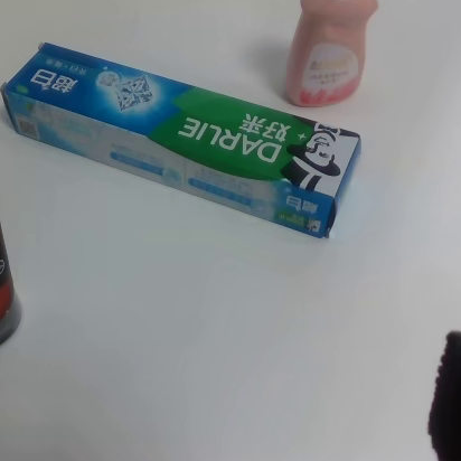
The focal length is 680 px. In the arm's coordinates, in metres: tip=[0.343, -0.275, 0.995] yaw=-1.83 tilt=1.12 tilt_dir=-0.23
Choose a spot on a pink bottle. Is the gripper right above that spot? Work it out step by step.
Pink bottle: at (330, 33)
Where the gripper would land: below the image
Gap right in the image: about 0.117 m
Gap up in the image: about 0.316 m
Image right, in the arm's axes = (cos(yaw), sin(yaw)) = (cos(-1.83), sin(-1.83)) = (-0.256, -0.967)
Image up, in the arm's axes = (-sin(yaw), cos(yaw)) = (0.967, -0.256)
Move = gap right * image right + gap up * image up = 0.117 * (-0.256, -0.967) + 0.316 * (0.967, -0.256) = (0.276, -0.194) m
Target = tip + move = (0.343, -0.275) + (0.276, -0.194) = (0.619, -0.469) m
Distance to move = sqrt(0.276^2 + (-0.194)^2) = 0.337 m
Lined up (within 0.02 m)? 0.337 >= 0.02, so no
